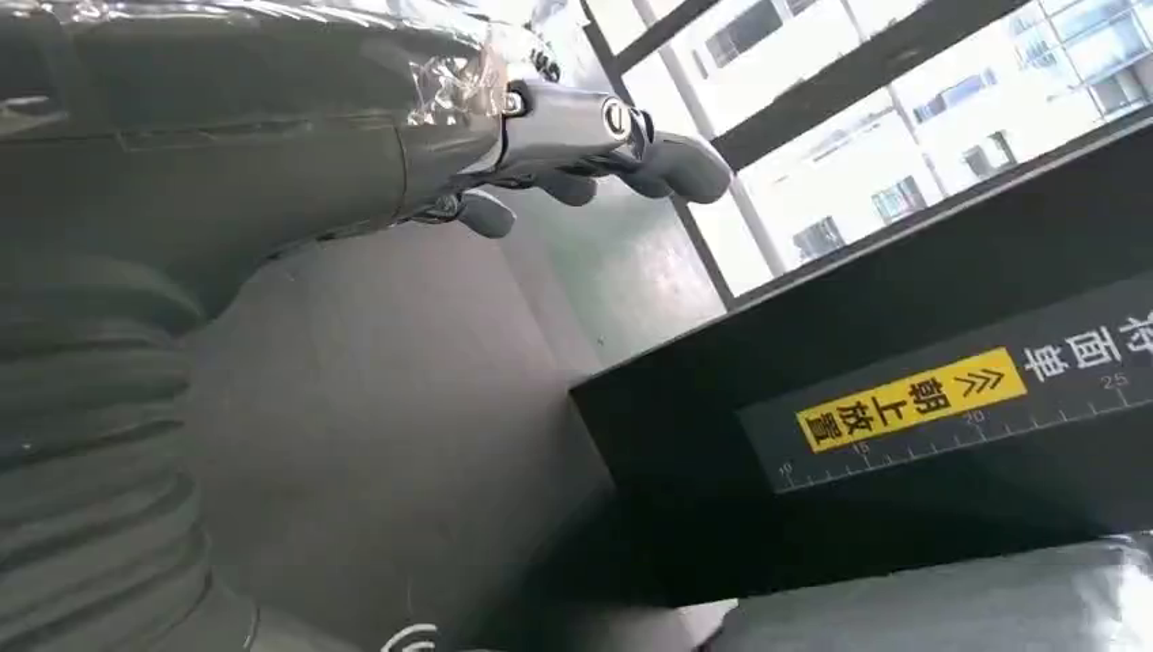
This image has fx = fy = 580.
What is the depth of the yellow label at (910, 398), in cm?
26.0
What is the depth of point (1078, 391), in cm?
22.4
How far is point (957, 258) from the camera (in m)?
0.236
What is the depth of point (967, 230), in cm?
23.3
